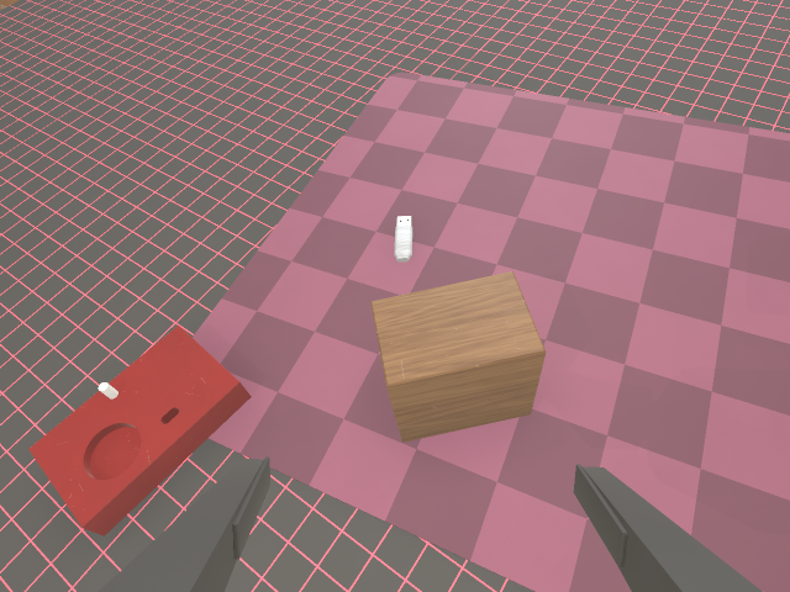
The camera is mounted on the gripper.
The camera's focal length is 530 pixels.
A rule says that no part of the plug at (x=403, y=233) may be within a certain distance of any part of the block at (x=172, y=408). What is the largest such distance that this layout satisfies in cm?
15.1
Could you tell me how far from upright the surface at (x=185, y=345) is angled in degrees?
90
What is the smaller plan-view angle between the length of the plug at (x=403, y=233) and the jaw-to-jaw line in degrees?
89
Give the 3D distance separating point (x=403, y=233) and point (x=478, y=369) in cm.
18.4
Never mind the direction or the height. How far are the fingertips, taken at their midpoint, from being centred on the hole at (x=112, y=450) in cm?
21.5
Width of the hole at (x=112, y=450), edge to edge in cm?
3.6
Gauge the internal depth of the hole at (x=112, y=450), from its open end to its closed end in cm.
0.7
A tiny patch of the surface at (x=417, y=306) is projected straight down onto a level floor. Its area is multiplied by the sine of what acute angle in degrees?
90
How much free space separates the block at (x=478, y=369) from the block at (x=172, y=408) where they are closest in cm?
9.7
